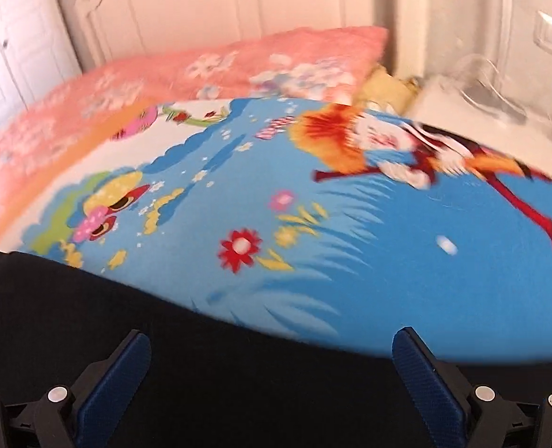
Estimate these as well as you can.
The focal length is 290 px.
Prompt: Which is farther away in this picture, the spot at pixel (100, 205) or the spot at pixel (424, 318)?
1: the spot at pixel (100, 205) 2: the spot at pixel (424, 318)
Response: 1: the spot at pixel (100, 205)

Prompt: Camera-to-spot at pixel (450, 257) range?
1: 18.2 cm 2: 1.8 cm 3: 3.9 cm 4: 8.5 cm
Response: 1: 18.2 cm

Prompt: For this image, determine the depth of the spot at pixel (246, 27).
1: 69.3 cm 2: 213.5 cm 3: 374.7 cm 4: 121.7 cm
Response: 1: 69.3 cm

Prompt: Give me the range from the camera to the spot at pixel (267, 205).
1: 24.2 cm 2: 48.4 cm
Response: 1: 24.2 cm

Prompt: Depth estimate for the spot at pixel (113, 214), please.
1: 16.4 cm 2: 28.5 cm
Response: 2: 28.5 cm

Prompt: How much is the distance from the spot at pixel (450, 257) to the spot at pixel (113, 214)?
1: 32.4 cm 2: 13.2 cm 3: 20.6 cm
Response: 1: 32.4 cm

